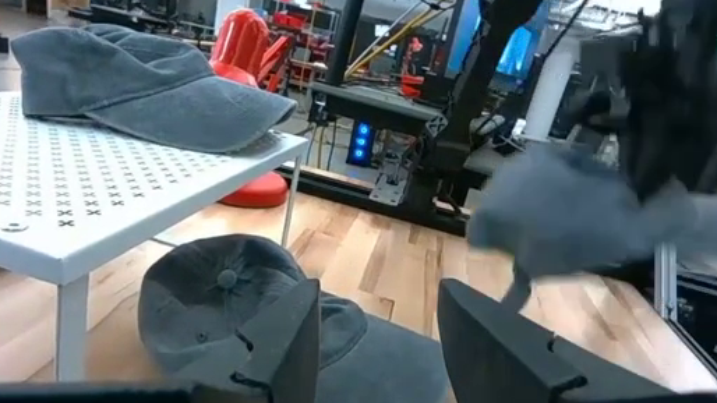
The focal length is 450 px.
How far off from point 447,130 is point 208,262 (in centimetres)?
43.9

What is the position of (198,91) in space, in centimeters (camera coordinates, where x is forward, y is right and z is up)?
(35.8, -12.8, 8.8)

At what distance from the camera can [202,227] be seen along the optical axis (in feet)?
1.909

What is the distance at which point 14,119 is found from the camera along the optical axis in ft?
1.052

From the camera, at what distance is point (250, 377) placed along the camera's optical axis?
6.0 cm

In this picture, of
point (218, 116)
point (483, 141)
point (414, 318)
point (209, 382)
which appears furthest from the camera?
point (483, 141)

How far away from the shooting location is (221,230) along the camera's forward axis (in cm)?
59.3

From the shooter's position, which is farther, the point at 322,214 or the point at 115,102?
the point at 322,214

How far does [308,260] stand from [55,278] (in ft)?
1.334

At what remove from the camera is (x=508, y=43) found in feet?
2.128

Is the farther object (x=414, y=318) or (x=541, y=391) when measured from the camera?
(x=414, y=318)

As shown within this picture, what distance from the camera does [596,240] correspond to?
33.5cm

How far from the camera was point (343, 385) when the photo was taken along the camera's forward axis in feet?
1.101

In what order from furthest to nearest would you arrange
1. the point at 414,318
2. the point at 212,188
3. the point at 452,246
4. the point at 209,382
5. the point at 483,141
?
the point at 483,141 → the point at 452,246 → the point at 414,318 → the point at 212,188 → the point at 209,382

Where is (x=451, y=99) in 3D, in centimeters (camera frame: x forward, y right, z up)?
(69.7, 14.0, 15.4)

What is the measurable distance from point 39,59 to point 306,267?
0.341 metres

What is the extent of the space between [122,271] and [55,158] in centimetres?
21.0

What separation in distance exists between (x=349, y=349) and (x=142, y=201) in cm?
20.7

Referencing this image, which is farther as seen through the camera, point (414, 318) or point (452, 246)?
point (452, 246)

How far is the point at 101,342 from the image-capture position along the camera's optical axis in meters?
0.334

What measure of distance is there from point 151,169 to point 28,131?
9.8cm

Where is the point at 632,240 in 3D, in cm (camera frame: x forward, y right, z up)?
(33.6, 20.0, -2.9)

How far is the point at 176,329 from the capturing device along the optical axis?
0.341 m
